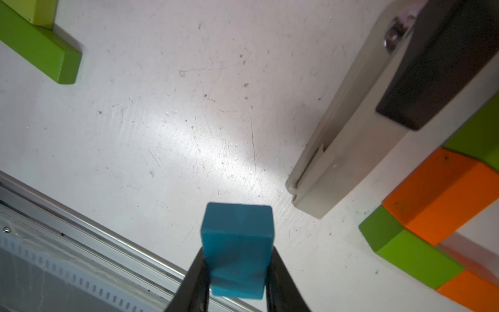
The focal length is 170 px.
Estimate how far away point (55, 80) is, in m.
0.155
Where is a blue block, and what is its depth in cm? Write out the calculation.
Location: (238, 226)
Opposite edges: (203, 249), (271, 252)
Span in pixels = sqrt((271 - 203)^2 + (252 - 249)^2) = 68 px
True span: about 3.0 cm
Depth = focal length * true span / span in pixels = 170 * 3.0 / 68 = 7.5 cm
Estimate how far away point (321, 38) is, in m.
0.128
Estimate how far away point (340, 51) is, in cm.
12.9
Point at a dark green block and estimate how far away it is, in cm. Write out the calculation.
Location: (392, 242)
Opposite edges: (397, 266), (419, 237)
Span in pixels = sqrt((419 - 397)^2 + (266 - 237)^2) = 36 px
True span: about 3.0 cm
Depth = focal length * true span / span in pixels = 170 * 3.0 / 36 = 14.2 cm
